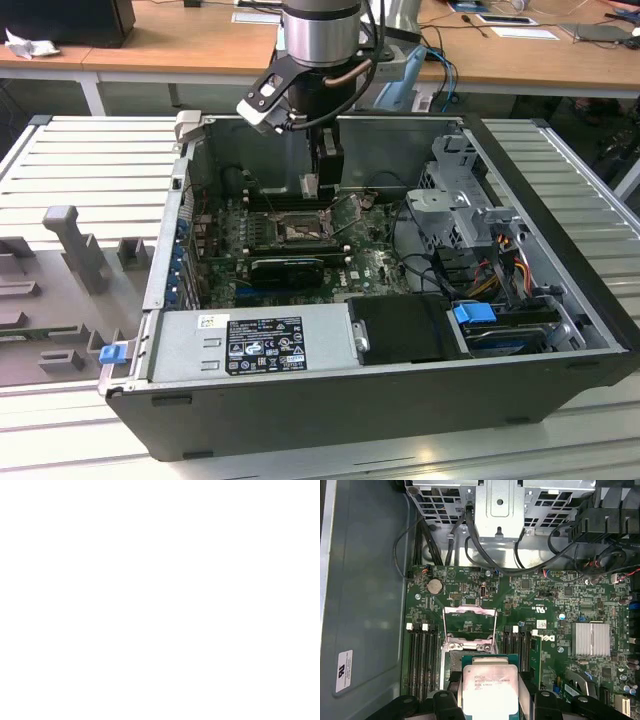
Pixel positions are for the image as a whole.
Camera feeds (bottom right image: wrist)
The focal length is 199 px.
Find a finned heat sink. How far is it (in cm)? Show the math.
Position in the image: (590, 639)
Opposite edges: (572, 639), (609, 639)
Span in the image = 609 - 572 = 37 px
Physical span ≈ 4.7 cm
Distance from the camera = focal length × physical span / span in the image = 199 × 4.7 / 37 = 25.3 cm
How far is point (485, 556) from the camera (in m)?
0.221
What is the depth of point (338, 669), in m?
0.151
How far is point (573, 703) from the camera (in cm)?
10.4
